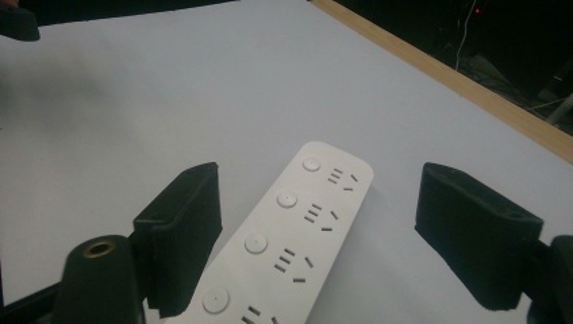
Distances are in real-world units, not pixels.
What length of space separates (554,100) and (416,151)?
175.9 centimetres

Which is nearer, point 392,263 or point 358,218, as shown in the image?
point 392,263

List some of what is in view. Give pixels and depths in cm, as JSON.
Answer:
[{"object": "power strip", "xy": [284, 236], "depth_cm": 20.4}]

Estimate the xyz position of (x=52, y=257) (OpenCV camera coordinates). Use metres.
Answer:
(-0.167, 0.068, 0.207)

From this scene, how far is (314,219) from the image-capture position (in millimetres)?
216

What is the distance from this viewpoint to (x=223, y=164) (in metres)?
0.284

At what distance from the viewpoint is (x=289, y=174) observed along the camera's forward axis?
24.2cm

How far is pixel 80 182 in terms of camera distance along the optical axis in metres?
0.252

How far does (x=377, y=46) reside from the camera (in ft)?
1.636

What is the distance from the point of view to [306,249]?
0.199m

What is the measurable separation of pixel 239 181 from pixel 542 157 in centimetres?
35.6

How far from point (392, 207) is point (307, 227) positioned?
0.338ft

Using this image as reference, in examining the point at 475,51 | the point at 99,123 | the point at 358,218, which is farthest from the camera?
the point at 475,51

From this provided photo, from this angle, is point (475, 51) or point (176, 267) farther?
point (475, 51)

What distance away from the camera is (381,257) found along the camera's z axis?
0.236m

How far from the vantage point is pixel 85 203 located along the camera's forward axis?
0.784ft

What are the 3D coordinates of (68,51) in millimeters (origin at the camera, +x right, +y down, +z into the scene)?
(-286, -144, 383)

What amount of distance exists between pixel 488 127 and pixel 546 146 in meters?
0.072
